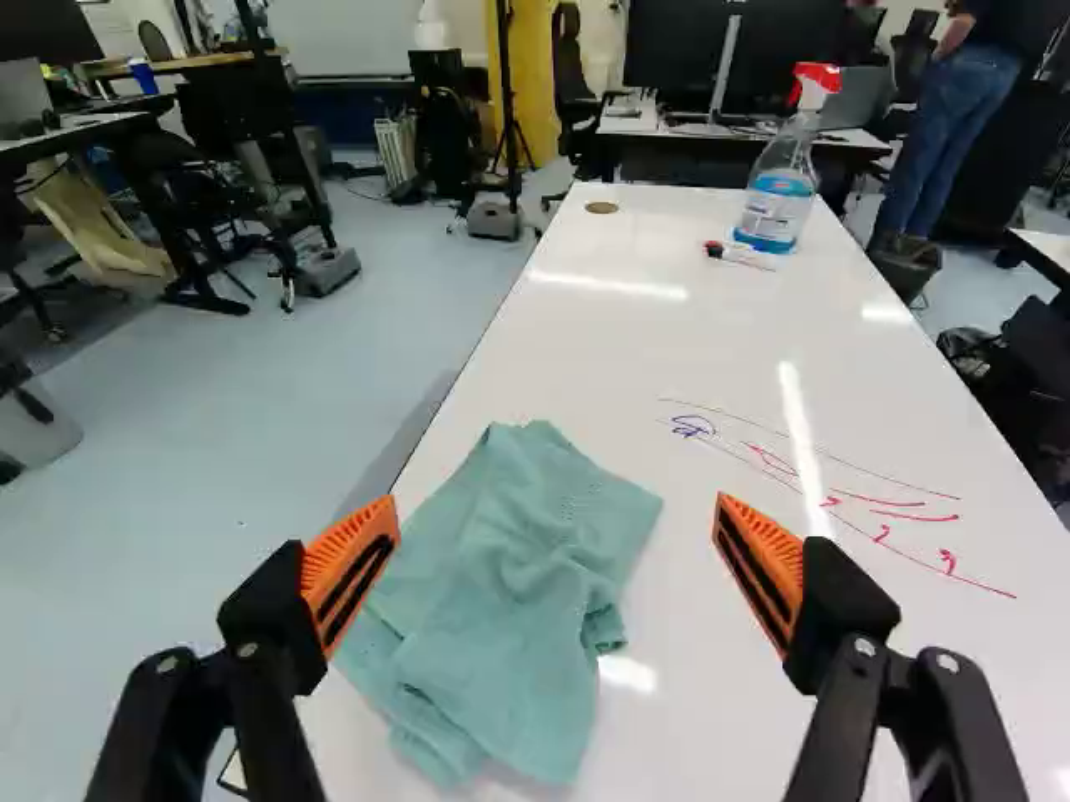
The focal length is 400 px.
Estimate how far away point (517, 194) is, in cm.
270.0
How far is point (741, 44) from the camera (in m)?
1.456
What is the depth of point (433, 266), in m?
2.474
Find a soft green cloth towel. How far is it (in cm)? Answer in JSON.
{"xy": [480, 630], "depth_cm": 25.6}
